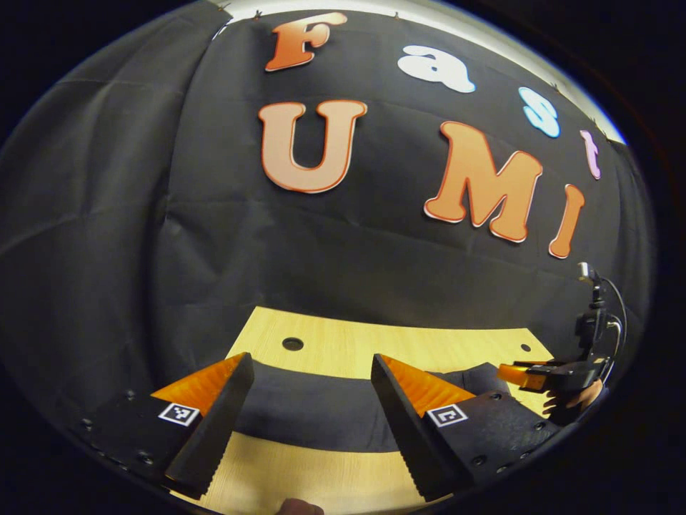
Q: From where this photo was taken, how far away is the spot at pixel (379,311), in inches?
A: 27.9 inches or so.
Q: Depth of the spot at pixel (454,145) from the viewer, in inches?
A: Around 18.0 inches.
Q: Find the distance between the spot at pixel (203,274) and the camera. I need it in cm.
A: Its depth is about 65.1 centimeters.
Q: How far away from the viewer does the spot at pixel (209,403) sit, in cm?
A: Looks like 7.3 centimeters.
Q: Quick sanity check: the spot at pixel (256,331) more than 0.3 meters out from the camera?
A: Yes
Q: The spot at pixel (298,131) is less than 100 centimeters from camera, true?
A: Yes
